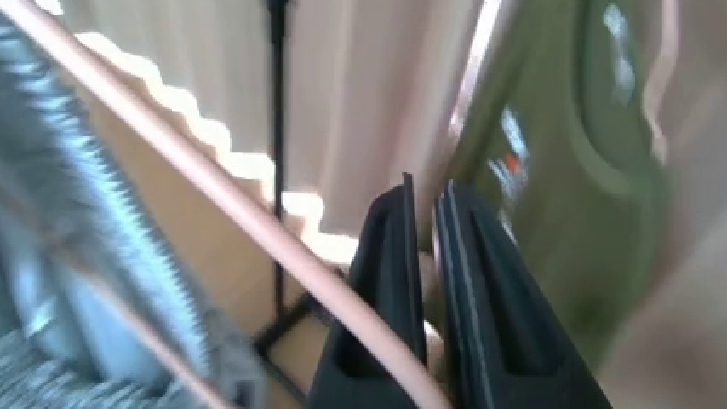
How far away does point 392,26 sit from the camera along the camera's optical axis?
0.743 meters

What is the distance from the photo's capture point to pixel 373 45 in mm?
787

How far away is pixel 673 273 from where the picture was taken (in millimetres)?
724

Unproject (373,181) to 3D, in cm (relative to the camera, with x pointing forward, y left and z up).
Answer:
(101.0, -1.7, 4.1)

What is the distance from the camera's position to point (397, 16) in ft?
2.382

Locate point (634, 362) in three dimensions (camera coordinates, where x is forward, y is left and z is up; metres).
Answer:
(0.892, -0.450, -0.262)

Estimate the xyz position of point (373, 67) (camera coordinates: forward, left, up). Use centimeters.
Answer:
(81.9, -1.4, 20.0)

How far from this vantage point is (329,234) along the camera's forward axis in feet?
4.092

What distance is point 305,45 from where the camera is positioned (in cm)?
86.2

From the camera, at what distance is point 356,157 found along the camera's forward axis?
99.3 cm

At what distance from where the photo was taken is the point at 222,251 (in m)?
1.264

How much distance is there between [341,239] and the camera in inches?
49.17
